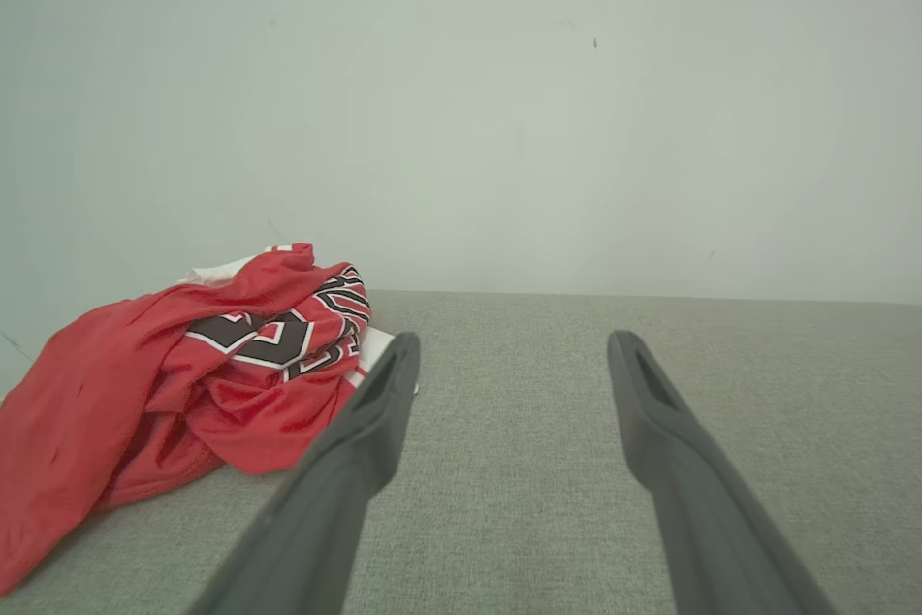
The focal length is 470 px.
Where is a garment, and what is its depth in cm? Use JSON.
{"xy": [129, 400], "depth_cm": 23.2}
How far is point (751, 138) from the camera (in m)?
0.57
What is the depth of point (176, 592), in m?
0.20
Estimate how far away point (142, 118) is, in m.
0.56
